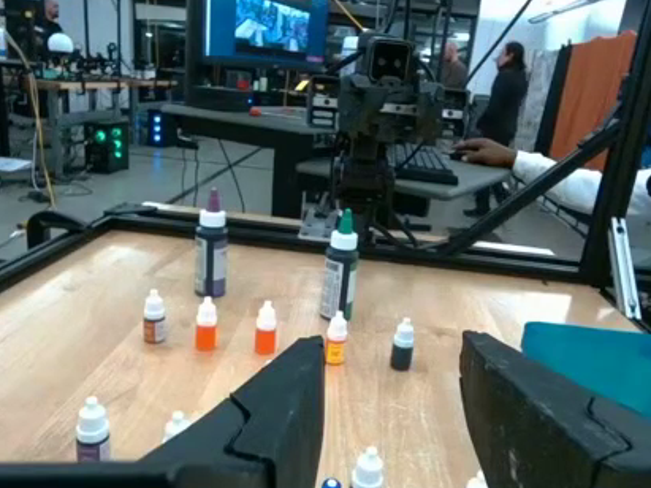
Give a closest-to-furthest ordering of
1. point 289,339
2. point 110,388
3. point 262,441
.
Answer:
point 262,441 → point 110,388 → point 289,339

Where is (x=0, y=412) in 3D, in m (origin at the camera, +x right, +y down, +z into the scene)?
(-0.228, 0.119, 0.362)

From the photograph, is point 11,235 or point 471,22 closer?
point 11,235

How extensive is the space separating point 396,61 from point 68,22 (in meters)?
4.306

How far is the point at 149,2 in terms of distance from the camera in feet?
13.622

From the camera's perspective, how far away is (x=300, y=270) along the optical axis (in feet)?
2.298

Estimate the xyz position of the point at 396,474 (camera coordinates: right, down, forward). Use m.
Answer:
(0.048, 0.156, 0.340)

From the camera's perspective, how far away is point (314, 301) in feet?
1.983

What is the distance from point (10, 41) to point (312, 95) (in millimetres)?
3660

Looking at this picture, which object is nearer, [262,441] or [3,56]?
[262,441]

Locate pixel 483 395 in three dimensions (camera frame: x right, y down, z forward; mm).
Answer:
(28, 27, 89)

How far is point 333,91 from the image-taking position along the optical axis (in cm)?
57.3

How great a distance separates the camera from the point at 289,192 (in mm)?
1180

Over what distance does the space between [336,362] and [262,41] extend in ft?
3.716

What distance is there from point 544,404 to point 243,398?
4.3 cm

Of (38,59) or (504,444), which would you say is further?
(38,59)

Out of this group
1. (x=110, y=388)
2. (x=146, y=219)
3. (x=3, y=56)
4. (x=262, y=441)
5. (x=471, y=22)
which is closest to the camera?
(x=262, y=441)

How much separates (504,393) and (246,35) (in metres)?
1.376

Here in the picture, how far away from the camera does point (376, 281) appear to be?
2.262 ft

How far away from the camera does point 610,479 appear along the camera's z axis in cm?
5.4

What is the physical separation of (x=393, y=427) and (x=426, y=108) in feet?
1.099

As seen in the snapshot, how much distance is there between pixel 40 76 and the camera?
11.313 ft

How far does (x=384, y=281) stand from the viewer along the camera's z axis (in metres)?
0.692
